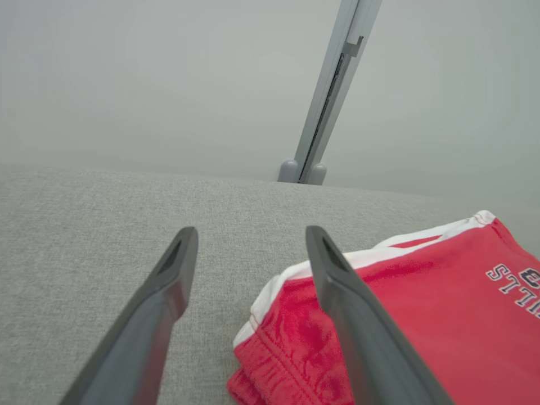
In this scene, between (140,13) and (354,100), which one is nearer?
(140,13)

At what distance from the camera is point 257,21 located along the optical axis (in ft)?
1.582

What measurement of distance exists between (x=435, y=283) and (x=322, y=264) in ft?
0.520

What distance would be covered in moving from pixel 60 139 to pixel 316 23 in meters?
0.548

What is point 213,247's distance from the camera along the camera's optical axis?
210 millimetres

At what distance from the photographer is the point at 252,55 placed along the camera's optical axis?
0.514m

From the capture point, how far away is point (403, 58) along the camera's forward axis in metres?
0.553

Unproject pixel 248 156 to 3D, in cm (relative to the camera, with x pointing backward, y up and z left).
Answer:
(-63.8, 10.7, 4.9)

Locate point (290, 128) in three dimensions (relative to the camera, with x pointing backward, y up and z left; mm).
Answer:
(-613, 162, -45)

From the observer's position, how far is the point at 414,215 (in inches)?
12.57

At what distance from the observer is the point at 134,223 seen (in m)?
0.216

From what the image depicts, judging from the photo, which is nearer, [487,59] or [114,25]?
[114,25]

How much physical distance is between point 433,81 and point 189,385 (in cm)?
69.1

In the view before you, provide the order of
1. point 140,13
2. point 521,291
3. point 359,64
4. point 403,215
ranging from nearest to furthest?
point 521,291 → point 403,215 → point 140,13 → point 359,64

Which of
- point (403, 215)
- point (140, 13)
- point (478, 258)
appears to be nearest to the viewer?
point (478, 258)

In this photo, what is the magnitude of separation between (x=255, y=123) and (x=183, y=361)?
1.711ft

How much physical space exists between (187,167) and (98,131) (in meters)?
0.189

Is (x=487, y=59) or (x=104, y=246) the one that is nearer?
(x=104, y=246)

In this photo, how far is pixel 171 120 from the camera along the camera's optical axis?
1.837 feet

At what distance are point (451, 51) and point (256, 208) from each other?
561 millimetres

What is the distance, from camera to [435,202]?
14.54 inches

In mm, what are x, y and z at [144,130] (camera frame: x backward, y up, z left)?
(-562, 149, 259)

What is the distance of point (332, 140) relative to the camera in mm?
645
